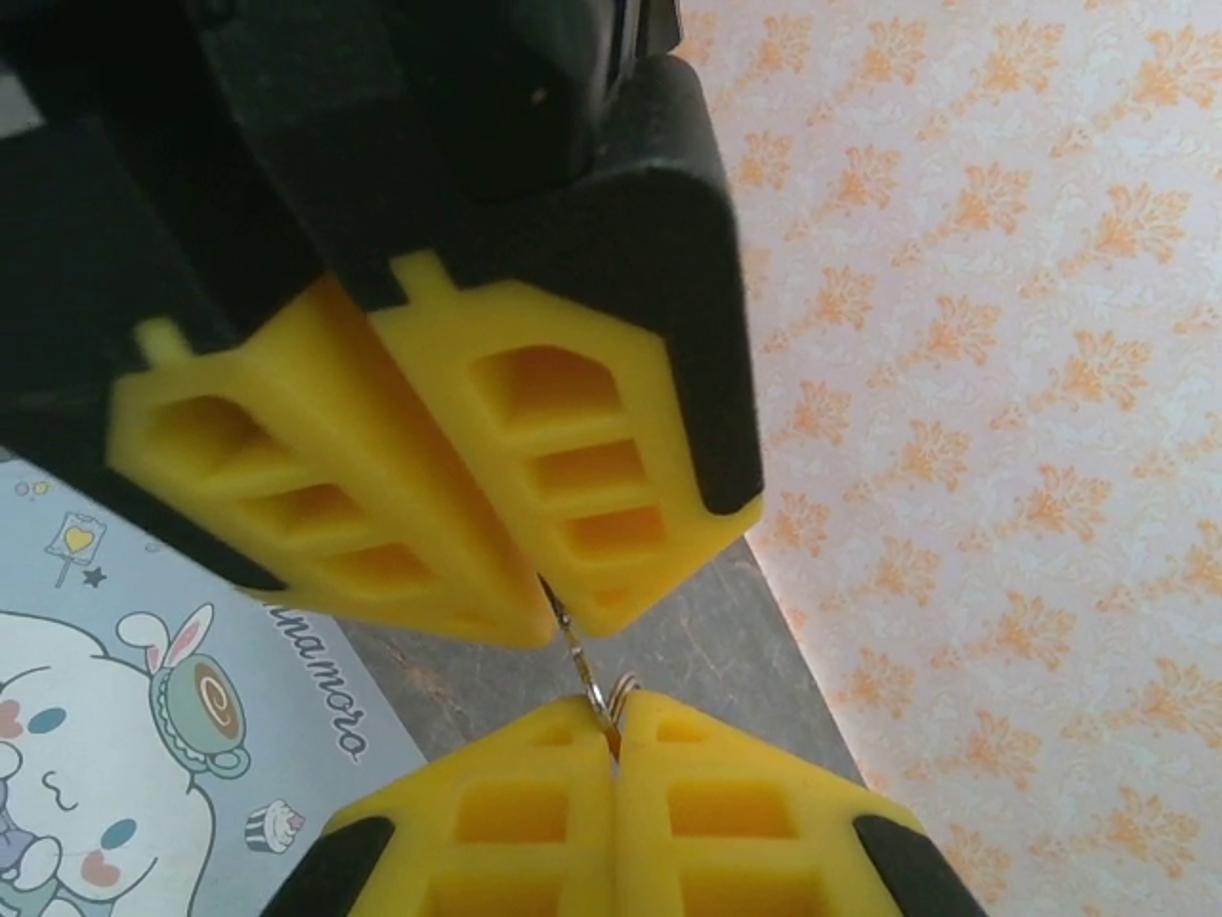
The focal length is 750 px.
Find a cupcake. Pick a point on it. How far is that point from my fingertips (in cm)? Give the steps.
Where the fingertips would meet: pixel (621, 733), depth ≈ 9.3 cm
Cupcake: pixel (273, 826), depth ≈ 21.5 cm
Forward = object depth − fingertip depth = 21.5 − 9.3 = 12.2 cm
Right of the fingertips ≈ -10.1 cm
Down from the fingertips ≈ 7.4 cm
Total distance = √(forward² + right² + down²) = √(12.2² + (-10.1)² + 7.4²) = 17.5 cm
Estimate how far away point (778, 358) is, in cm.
64.0
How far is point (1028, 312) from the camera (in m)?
0.52
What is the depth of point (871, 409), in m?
0.59
